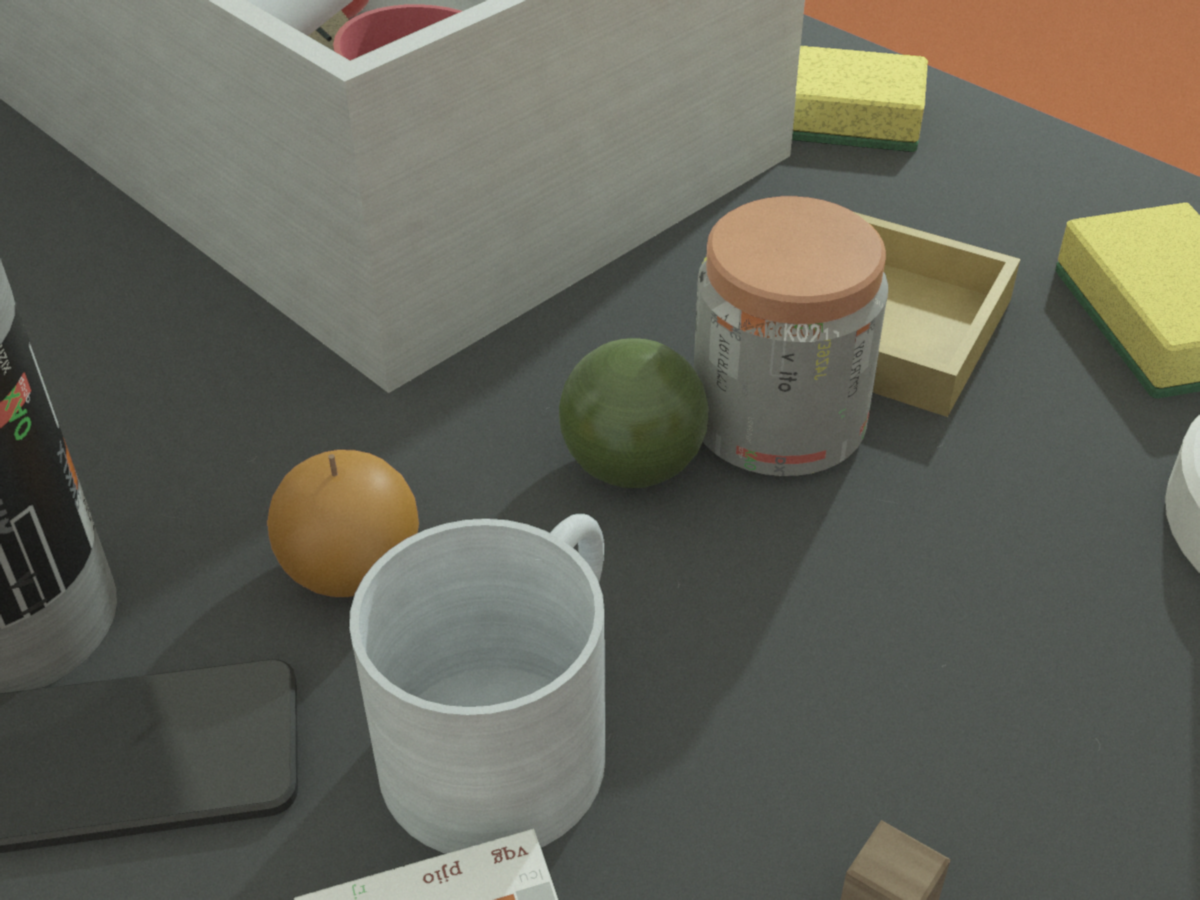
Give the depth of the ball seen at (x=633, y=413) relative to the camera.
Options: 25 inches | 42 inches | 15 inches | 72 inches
25 inches
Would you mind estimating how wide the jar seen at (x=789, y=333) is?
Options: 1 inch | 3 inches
3 inches
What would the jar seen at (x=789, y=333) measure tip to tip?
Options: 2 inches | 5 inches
5 inches
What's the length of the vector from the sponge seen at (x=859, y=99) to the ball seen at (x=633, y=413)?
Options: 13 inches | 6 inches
13 inches
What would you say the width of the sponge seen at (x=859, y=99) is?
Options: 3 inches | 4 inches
3 inches
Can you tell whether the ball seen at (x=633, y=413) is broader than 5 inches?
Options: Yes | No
No
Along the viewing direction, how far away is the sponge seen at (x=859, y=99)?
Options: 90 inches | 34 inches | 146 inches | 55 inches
34 inches
